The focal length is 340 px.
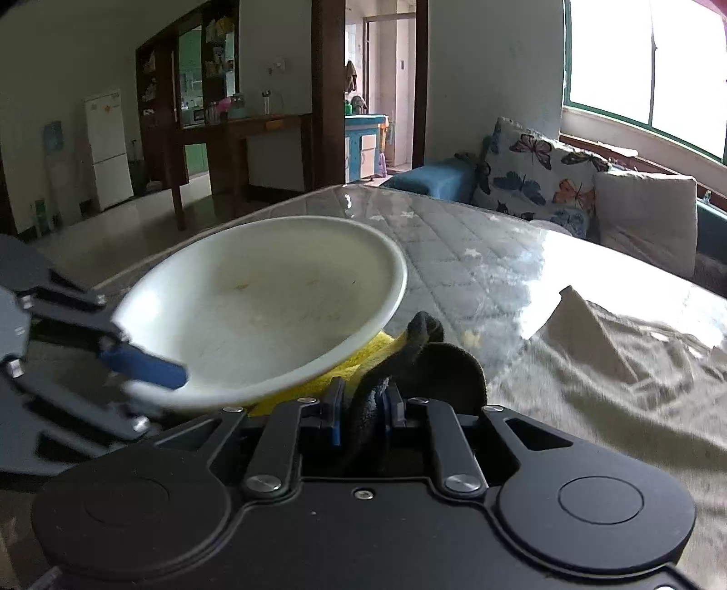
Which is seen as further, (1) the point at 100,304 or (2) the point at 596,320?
(2) the point at 596,320

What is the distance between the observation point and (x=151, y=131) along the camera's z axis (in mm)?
3175

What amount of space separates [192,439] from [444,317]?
0.22m

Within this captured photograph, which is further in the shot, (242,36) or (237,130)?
(242,36)

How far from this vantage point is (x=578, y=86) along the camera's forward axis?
1642 millimetres

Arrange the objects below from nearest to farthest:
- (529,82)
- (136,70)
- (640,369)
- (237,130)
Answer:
(640,369) < (529,82) < (237,130) < (136,70)

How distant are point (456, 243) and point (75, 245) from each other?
10.921 feet

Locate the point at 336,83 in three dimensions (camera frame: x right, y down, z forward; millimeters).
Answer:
(-197, -1556, 2056)

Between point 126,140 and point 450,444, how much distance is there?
15.448 feet

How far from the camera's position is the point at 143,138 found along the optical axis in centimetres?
327.4

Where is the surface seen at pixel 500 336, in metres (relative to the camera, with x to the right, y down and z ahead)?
(0.105, 0.027, 0.247)

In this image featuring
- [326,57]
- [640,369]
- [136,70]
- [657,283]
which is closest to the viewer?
[640,369]

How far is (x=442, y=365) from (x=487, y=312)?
16.2 cm

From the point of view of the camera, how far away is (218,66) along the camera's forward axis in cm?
242.7

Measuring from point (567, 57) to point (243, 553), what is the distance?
269.5 centimetres

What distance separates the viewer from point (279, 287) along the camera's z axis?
0.26 m

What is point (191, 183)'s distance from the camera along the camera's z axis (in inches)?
135.59

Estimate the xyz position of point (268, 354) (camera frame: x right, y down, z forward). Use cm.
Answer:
(-6.2, 3.4, 21.3)

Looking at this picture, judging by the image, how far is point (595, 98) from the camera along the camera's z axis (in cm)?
160.9

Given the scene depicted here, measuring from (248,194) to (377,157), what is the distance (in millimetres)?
1377

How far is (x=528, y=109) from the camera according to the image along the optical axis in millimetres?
1414

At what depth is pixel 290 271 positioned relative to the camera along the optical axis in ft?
0.86

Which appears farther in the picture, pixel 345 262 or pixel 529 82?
pixel 529 82
